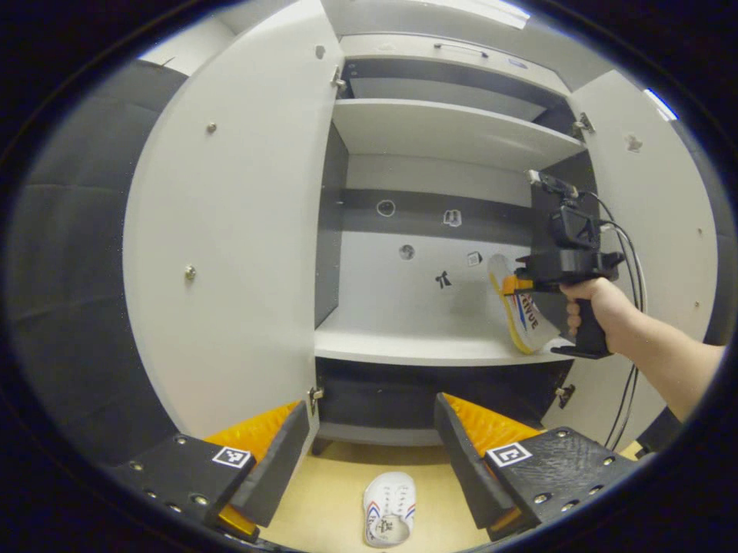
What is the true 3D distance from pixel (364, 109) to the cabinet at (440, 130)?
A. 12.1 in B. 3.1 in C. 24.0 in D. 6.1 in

D

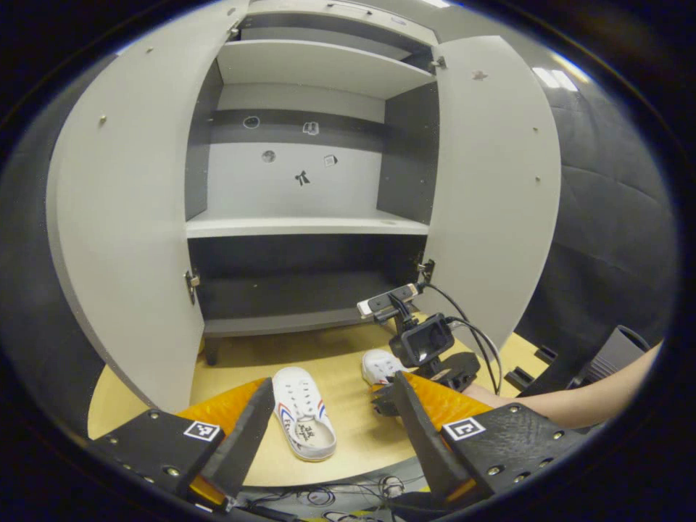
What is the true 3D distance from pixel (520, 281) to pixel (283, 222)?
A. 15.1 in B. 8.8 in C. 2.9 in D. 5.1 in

A

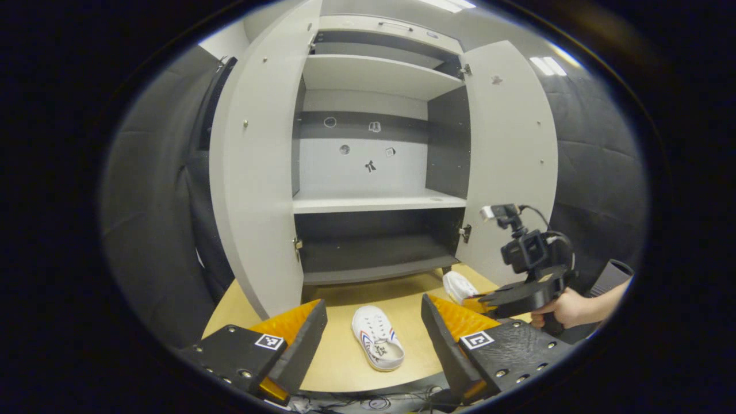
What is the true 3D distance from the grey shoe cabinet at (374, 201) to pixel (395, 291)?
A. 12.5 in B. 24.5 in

A

